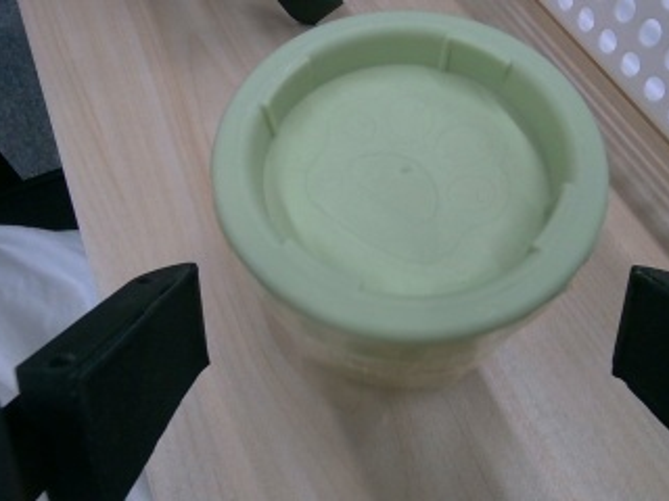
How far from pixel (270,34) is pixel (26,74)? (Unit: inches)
43.6 inches
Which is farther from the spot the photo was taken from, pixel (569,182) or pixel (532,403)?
pixel (532,403)
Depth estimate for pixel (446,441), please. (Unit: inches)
5.3 inches
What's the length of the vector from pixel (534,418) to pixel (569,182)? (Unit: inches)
3.3 inches
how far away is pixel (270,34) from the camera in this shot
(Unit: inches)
8.1 inches
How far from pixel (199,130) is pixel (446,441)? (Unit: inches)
5.8 inches
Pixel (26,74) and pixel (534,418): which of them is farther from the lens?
pixel (26,74)
